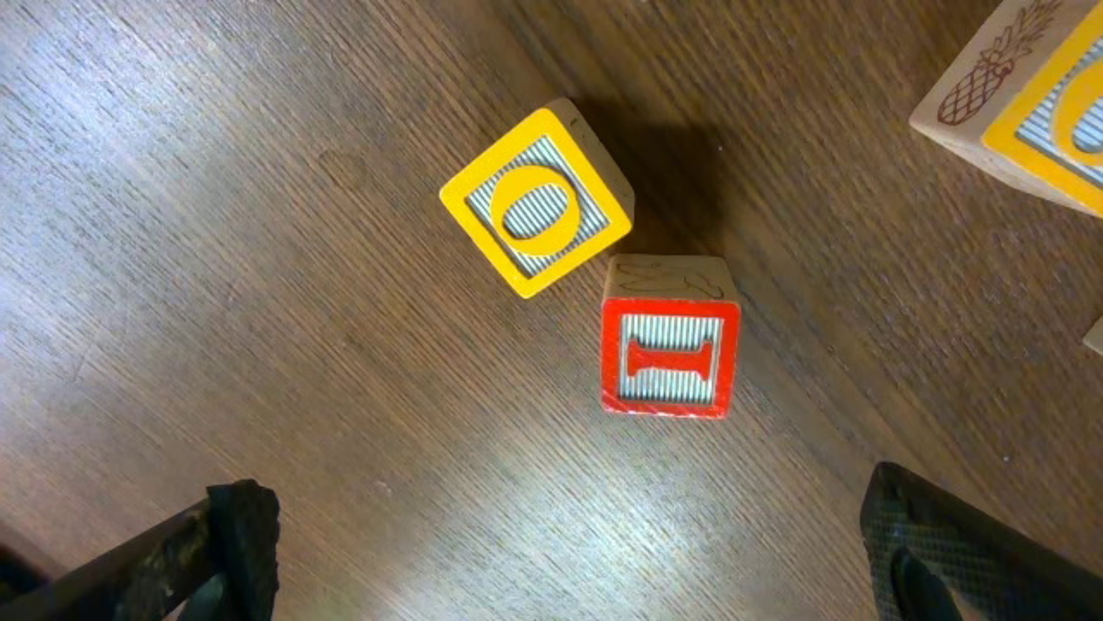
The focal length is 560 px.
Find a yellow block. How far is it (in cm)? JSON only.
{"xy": [554, 154], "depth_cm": 11.2}
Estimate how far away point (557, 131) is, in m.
0.11
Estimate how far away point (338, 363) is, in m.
0.18
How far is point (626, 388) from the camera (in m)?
0.13
